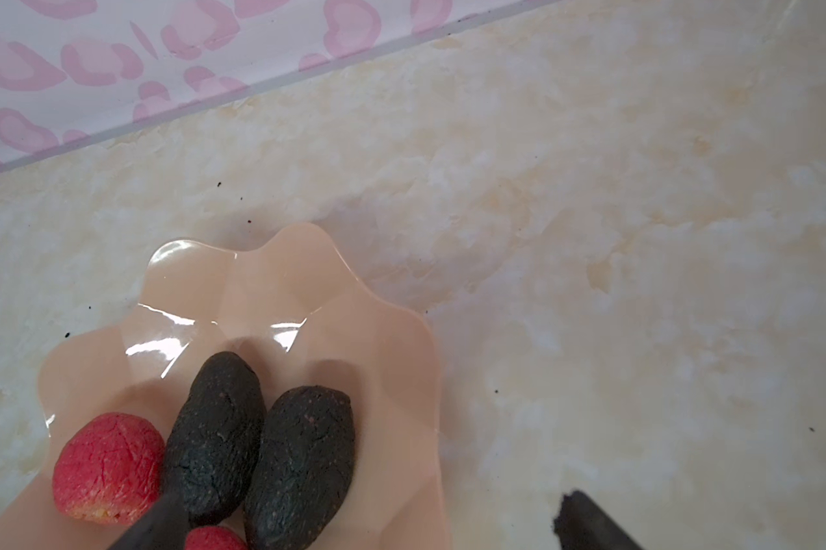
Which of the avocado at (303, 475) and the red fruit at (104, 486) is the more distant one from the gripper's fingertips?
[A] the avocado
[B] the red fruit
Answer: B
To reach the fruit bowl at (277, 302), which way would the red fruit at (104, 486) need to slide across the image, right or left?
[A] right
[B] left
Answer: A
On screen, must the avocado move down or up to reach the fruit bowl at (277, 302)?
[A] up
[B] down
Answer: A
